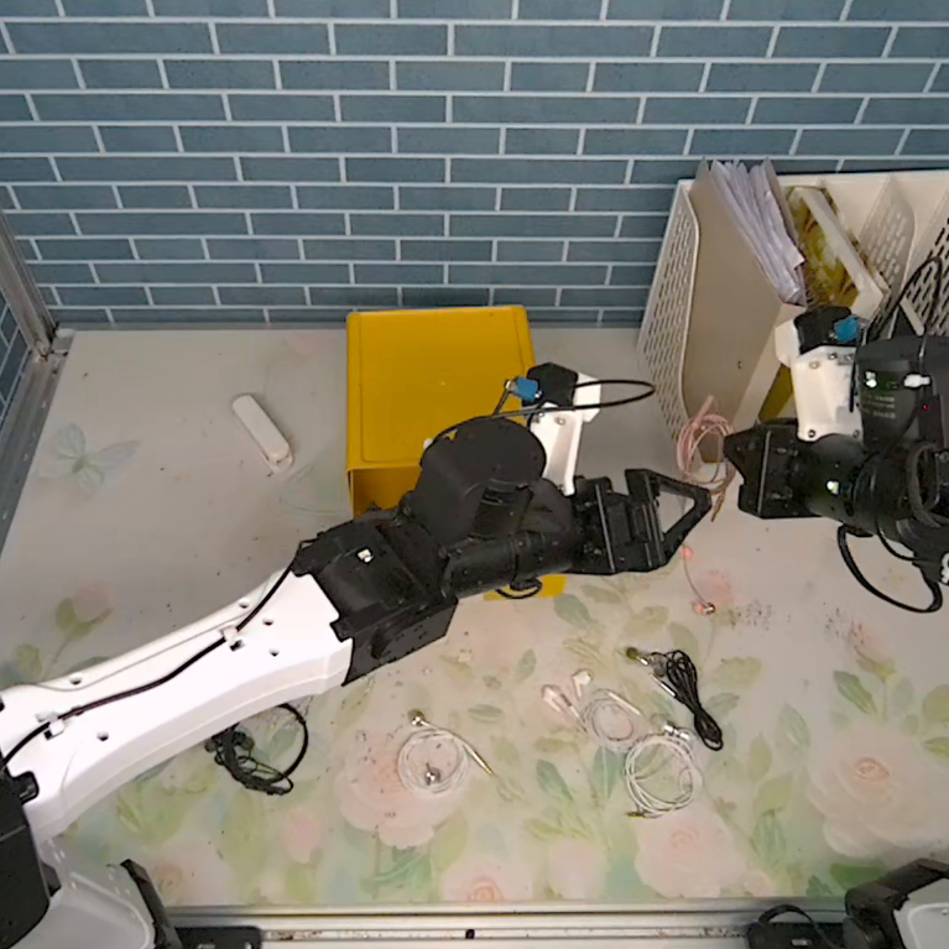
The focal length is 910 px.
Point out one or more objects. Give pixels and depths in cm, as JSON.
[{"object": "small black wired earphones", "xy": [674, 668], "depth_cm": 92.2}, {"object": "small white rectangular device", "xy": [269, 437], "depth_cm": 108.3}, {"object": "white earphones right coil", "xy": [662, 771], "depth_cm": 85.8}, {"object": "white earphones left coil", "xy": [429, 759], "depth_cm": 86.6}]
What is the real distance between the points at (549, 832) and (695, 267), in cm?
58.4
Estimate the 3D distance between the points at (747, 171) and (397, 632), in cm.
70.2
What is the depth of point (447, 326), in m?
0.93
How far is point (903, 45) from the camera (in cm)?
96.6
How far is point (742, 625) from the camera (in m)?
0.96
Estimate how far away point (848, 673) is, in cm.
93.1
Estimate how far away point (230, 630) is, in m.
0.49
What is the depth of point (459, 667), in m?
0.93
